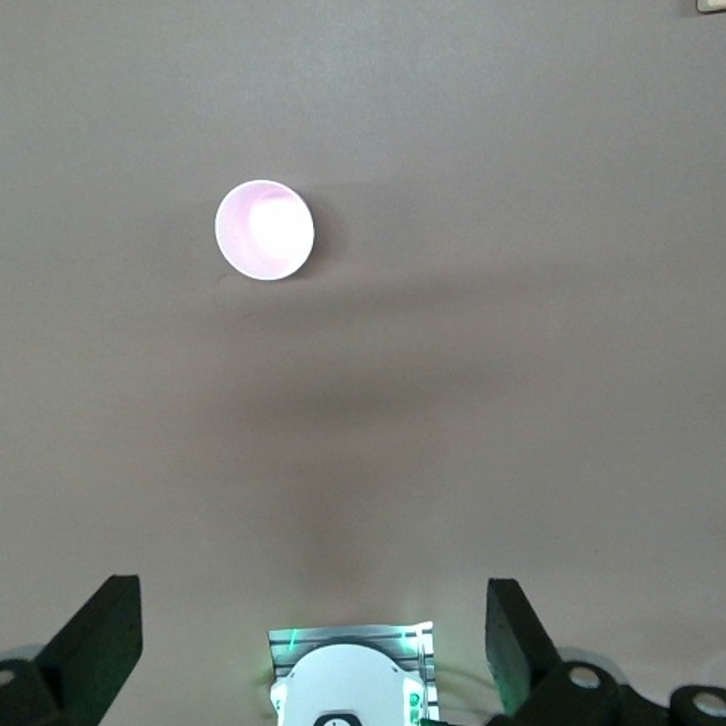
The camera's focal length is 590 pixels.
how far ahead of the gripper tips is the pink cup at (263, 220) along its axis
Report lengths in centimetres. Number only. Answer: 36.1
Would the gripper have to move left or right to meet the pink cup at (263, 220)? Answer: left
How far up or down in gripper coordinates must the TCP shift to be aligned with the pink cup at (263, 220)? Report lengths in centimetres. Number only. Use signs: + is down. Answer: -16.1
